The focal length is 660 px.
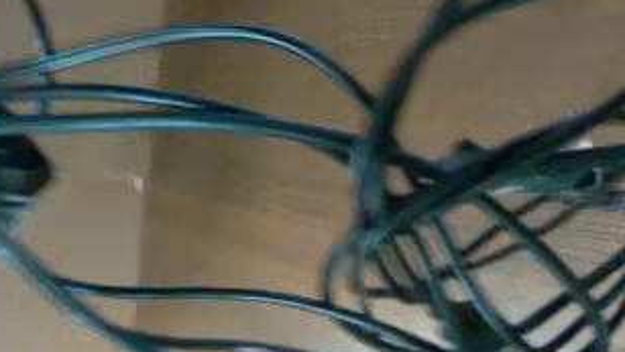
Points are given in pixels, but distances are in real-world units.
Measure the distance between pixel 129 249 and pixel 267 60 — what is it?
0.41m

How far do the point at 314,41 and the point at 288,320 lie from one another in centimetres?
28.8

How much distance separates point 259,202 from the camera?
74.9 cm

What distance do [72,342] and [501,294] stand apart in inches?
27.92

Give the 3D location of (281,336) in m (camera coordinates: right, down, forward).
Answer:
(-0.029, 0.168, 0.694)

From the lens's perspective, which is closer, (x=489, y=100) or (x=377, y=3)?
(x=489, y=100)

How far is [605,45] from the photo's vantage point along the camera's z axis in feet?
1.34

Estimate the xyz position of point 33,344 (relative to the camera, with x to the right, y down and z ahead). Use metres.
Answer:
(-0.374, 0.230, 0.943)

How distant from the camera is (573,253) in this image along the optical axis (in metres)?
0.42

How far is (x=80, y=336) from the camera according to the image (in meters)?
0.98

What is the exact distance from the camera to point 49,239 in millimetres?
948

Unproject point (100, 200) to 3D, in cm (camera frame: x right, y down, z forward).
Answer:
(-29.6, 3.5, 98.2)

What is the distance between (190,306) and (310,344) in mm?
271

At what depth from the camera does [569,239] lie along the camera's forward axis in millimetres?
419

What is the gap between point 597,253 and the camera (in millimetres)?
401

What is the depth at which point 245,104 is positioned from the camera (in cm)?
79.3

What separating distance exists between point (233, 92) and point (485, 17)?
0.40 metres

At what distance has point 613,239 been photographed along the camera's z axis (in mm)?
392

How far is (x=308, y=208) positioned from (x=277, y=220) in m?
0.06
